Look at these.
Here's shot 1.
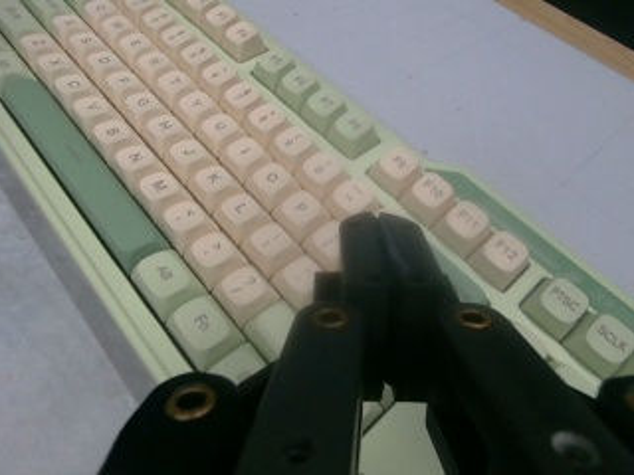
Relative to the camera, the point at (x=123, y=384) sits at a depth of 16 centimetres.
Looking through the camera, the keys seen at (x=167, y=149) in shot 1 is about 19 centimetres away.
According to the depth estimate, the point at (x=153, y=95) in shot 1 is 20 centimetres from the camera.
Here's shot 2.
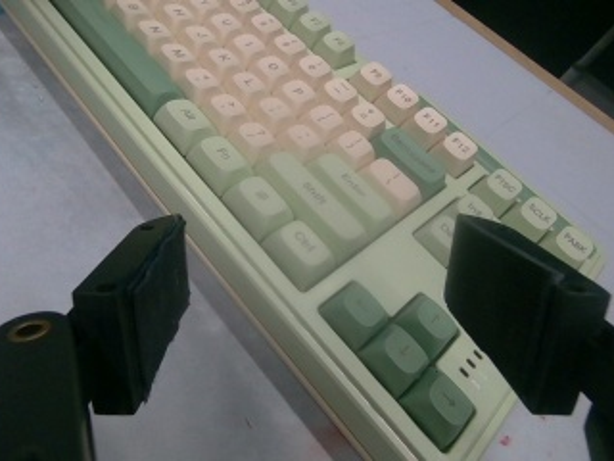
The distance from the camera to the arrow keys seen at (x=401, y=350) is 13 centimetres.
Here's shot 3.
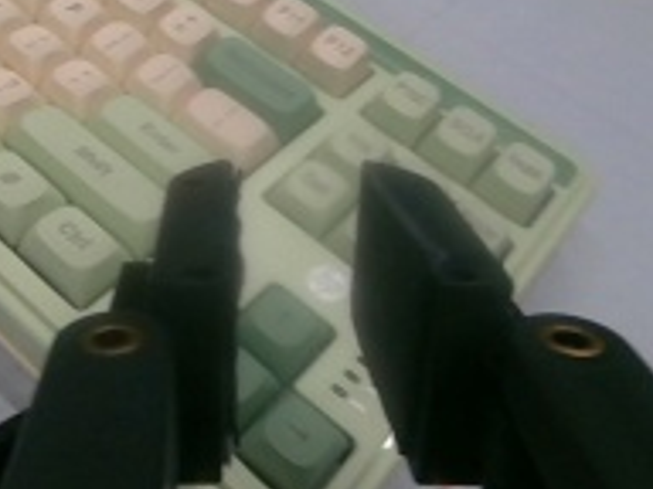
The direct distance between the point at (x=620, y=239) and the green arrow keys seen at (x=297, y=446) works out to 16 centimetres.
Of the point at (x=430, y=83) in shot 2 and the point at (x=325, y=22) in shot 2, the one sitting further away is the point at (x=430, y=83) in shot 2.
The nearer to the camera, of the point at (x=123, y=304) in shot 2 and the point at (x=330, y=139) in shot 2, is the point at (x=123, y=304) in shot 2.
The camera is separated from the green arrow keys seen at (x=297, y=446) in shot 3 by 15 centimetres.
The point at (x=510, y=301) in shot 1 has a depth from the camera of 16 centimetres.
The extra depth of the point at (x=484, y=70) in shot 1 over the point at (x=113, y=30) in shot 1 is 7 centimetres.
